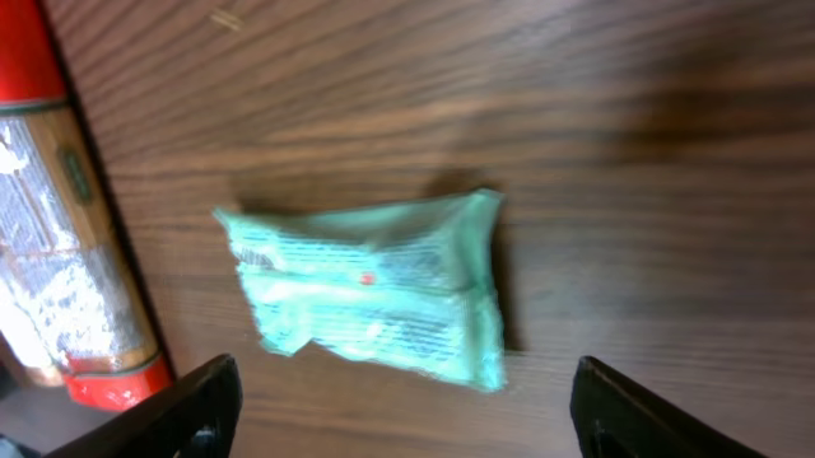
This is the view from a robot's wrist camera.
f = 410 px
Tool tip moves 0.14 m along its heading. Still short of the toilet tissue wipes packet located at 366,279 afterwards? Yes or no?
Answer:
No
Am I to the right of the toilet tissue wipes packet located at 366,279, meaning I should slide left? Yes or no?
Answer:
Yes
